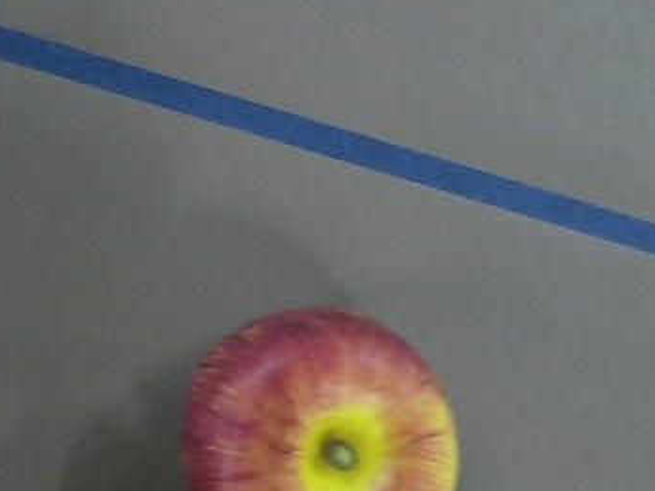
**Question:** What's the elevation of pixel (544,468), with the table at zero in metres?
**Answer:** It's 0.000m up.

